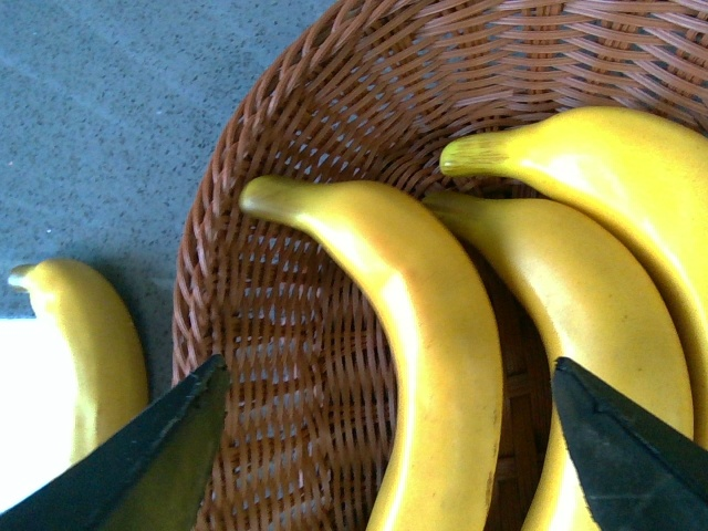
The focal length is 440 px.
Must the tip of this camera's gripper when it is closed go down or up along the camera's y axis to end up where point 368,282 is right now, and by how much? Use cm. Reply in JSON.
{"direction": "up", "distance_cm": 1.9}

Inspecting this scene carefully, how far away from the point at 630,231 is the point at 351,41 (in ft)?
0.370

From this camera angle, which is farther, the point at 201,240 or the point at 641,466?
the point at 201,240

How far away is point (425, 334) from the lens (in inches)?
5.25

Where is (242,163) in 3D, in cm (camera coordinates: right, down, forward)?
(-4.2, -4.0, 16.5)

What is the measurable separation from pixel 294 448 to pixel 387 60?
16.1 cm

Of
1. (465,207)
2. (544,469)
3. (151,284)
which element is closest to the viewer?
(544,469)

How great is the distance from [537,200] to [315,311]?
0.340 feet

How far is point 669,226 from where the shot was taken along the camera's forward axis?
0.130 meters

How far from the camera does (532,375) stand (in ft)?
0.555

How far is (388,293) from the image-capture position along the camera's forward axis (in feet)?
0.457

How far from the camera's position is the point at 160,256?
252 mm

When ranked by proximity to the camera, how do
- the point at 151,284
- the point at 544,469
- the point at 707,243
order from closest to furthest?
the point at 707,243
the point at 544,469
the point at 151,284

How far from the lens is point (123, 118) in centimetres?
27.2

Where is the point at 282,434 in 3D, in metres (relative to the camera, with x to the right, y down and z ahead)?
(-0.030, 0.069, 0.185)

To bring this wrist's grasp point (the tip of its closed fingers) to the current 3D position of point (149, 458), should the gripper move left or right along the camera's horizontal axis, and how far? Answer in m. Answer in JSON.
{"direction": "left", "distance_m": 0.041}

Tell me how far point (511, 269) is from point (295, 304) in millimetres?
93

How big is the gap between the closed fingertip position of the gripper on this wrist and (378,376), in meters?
0.093

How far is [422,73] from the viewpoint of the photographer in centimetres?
17.1

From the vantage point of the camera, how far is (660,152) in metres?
0.133

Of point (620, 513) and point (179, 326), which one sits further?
point (179, 326)

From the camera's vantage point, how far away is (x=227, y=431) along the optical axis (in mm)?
168

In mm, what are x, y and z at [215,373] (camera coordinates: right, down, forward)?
(-30, 22, 95)

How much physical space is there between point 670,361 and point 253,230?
5.80 inches

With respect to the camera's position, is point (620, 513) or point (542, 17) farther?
point (542, 17)

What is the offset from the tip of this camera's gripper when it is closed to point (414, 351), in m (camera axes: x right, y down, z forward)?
(0.011, 0.002, 0.035)
